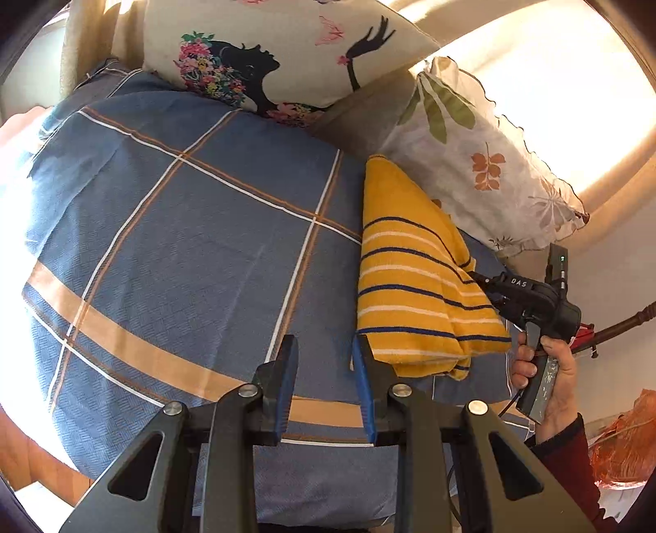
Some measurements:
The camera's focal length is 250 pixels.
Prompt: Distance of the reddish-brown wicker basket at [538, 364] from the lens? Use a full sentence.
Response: I don't see the reddish-brown wicker basket anywhere in the frame.

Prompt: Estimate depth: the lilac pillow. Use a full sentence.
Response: The camera can't see the lilac pillow from here.

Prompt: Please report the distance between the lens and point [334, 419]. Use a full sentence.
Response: The range from the camera to point [334, 419] is 21.3 centimeters.

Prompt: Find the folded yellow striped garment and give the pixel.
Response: [414, 279]

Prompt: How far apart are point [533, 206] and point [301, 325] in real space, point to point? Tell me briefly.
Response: Straight-line distance, point [533, 206] to point [301, 325]: 46.7 centimeters.

